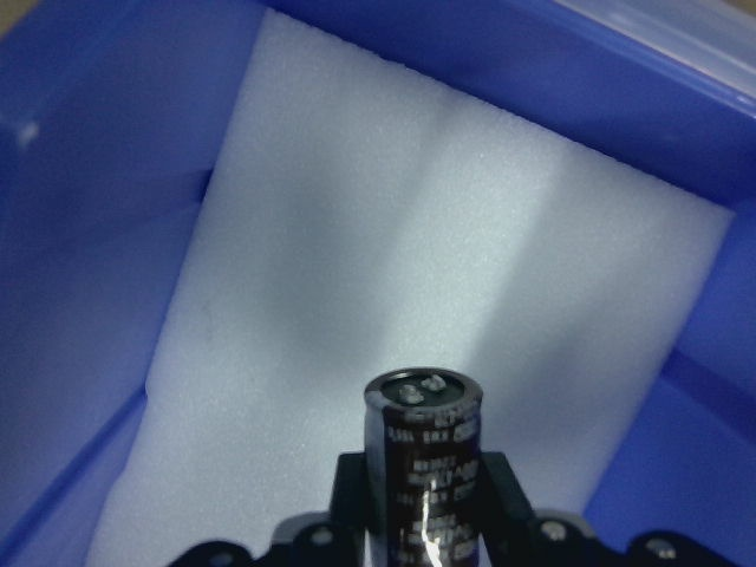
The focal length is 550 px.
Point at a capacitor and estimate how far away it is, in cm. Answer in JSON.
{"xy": [423, 410], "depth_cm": 12.6}
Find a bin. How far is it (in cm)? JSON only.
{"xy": [119, 89], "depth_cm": 11.6}
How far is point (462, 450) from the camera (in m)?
0.128
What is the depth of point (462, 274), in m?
0.220
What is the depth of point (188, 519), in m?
0.239
